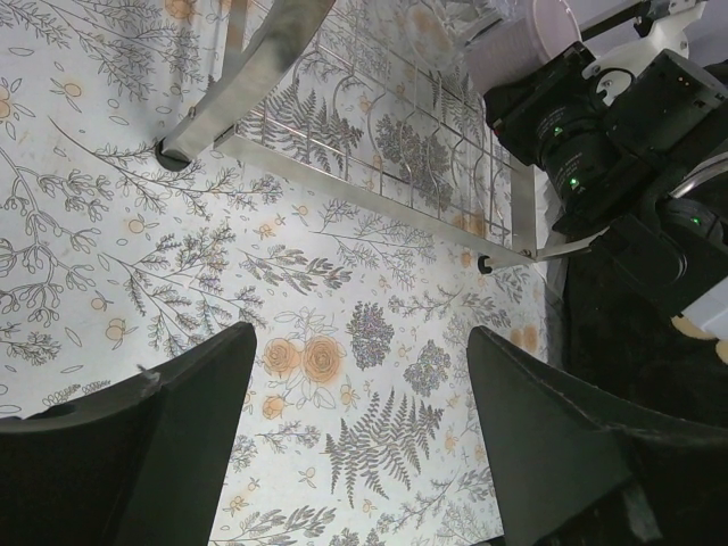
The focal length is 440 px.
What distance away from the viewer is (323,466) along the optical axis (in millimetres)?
364

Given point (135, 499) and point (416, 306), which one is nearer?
point (135, 499)

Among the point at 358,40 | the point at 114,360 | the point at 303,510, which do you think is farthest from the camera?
the point at 358,40

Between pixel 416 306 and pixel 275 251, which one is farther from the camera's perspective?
pixel 416 306

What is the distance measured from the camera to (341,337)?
0.391 m

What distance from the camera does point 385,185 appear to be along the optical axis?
1.465 feet

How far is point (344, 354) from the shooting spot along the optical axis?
39.1 centimetres

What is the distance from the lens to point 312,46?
1.319 ft

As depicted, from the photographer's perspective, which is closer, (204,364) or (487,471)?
(204,364)

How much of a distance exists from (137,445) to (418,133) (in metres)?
0.469

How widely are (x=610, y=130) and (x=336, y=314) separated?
25.7cm

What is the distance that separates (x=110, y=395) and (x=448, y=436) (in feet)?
1.440

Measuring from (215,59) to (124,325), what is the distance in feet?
0.689

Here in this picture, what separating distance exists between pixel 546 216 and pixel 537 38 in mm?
334

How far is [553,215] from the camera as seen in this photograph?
2.274ft

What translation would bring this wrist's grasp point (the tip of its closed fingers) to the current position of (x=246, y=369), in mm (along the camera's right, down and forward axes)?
(-35, 10, -7)

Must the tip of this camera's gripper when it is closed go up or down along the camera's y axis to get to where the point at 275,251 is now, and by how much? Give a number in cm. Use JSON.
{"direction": "up", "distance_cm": 4.0}

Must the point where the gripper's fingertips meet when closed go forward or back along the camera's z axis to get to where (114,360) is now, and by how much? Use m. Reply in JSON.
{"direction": "forward", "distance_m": 0.120}

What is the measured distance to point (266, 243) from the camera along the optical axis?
0.350 metres

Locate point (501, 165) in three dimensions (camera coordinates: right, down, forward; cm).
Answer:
(18.6, -15.7, 60.9)

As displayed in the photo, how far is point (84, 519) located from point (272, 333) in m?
0.282

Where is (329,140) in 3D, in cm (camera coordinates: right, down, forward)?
(-3.4, -12.7, 40.5)

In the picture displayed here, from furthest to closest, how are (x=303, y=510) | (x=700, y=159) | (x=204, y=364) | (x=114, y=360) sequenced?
(x=303, y=510) → (x=700, y=159) → (x=114, y=360) → (x=204, y=364)

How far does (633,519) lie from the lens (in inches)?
2.40

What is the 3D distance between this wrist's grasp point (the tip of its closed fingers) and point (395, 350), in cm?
29.1

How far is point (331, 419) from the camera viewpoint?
374 mm

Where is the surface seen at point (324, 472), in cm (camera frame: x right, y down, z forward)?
(-3.4, 16.0, 36.4)
